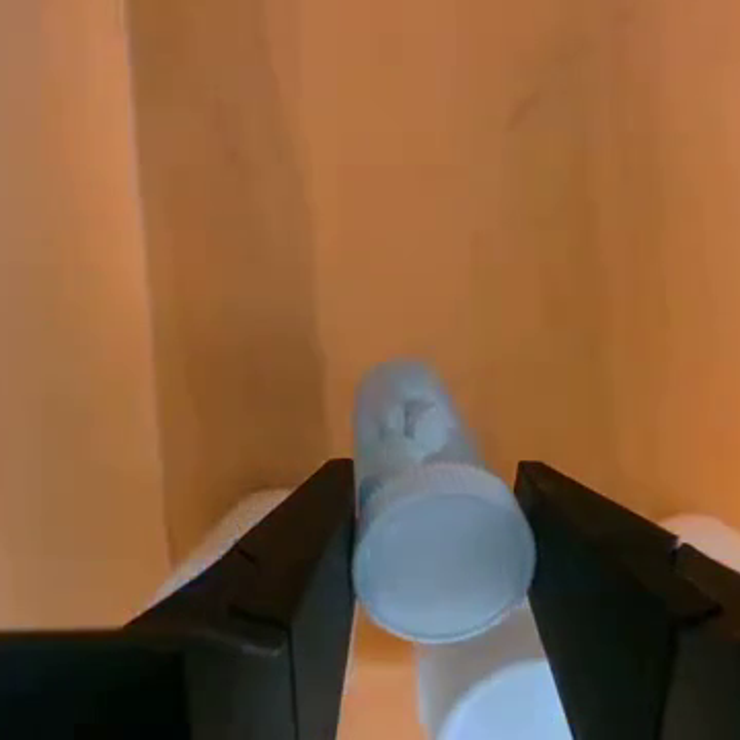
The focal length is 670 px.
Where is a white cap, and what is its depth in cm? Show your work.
Location: (445, 547)
Endpoints: (444, 463), (444, 642)
Size in pixels = 642 - 463 = 179 px
Real size ≈ 2.5 cm
Distance from the camera = focal length · real size / size in pixels = 670 · 2.5 / 179 = 9.4 cm
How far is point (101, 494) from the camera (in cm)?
17.3
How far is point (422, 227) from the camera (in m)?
0.165
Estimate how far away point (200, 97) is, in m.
0.164
